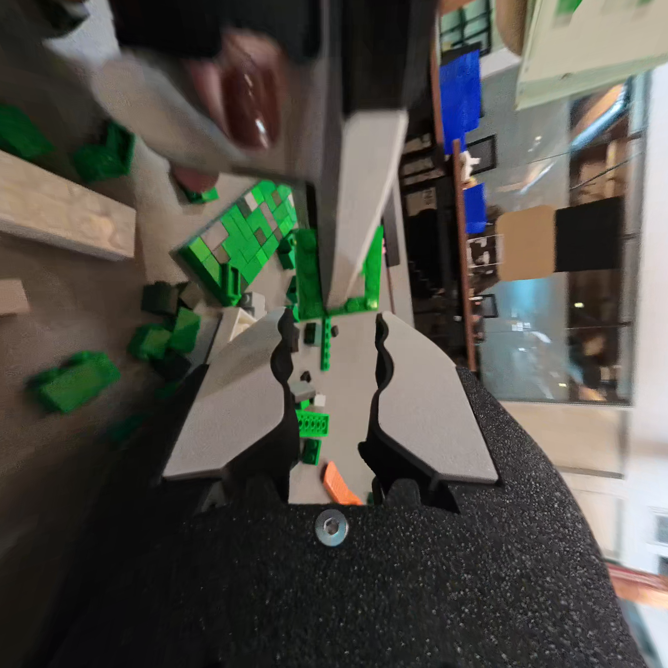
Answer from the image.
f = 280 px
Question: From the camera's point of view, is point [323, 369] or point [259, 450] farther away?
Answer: point [323, 369]

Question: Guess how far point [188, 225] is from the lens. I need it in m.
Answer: about 0.120m

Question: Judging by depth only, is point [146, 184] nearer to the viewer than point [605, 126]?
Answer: yes

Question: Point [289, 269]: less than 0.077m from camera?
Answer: no

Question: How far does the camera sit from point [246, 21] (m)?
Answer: about 0.045m

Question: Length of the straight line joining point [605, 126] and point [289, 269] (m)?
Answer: about 4.293m

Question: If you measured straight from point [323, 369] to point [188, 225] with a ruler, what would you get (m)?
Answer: about 0.134m

